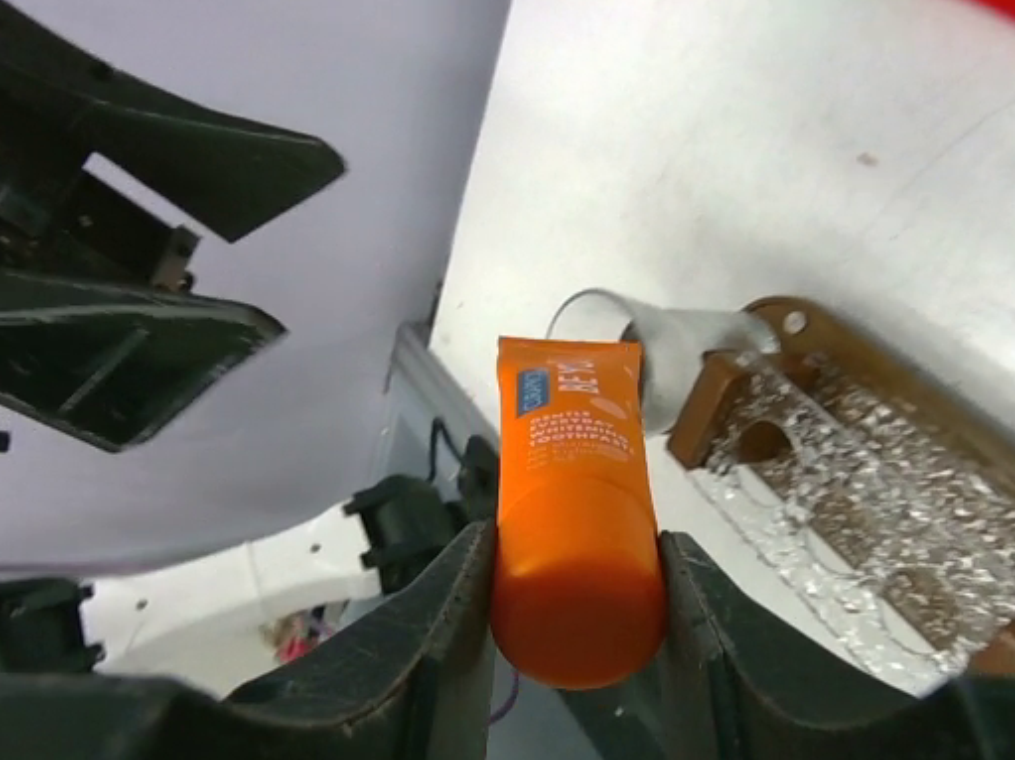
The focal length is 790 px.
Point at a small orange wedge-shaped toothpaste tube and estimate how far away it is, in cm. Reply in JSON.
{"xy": [579, 594], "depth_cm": 12.2}
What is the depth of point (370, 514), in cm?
60.3
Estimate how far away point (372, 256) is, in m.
0.797
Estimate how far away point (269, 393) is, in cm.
82.7
